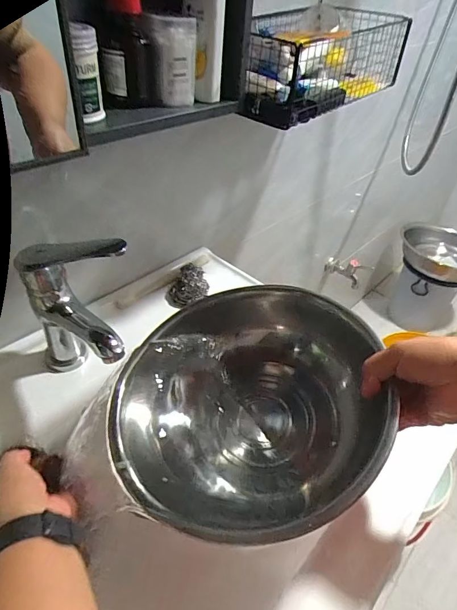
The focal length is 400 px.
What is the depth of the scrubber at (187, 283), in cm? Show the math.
Opposite edges: (166, 300), (206, 279)
Physical span ≈ 6.9 cm
Apparent span = √((206 − 166)² + (300 − 279)²) = 45 px
Distance from the camera = focal length × physical span ÷ apparent span = 400 × 6.9 ÷ 45 = 61.3 cm
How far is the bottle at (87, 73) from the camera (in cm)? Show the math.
Opposite edges: (79, 22), (94, 123)
Physical span ≈ 9.0 cm
Apparent span = √((94 − 79)² + (123 − 22)²) = 102 px
Distance from the camera = focal length × physical span ÷ apparent span = 400 × 9.0 ÷ 102 = 35.3 cm
